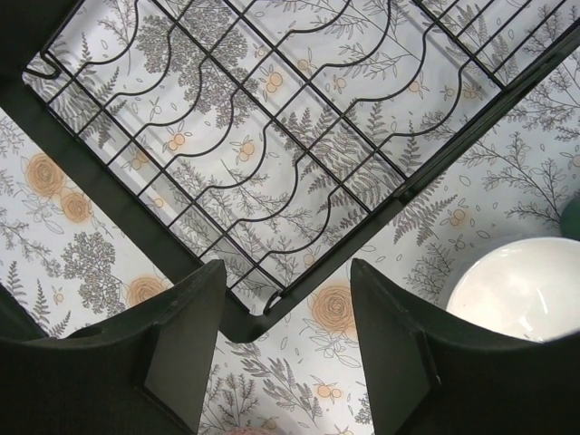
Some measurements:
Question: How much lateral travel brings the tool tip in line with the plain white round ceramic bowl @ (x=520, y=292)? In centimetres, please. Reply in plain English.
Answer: In the left-right direction, the plain white round ceramic bowl @ (x=520, y=292) is displaced from the claw by 18.4cm right.

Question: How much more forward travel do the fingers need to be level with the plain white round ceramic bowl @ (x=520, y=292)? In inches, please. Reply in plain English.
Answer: Only counting the approach direction, the plain white round ceramic bowl @ (x=520, y=292) is forward of the fingertip plane by 2.2in.

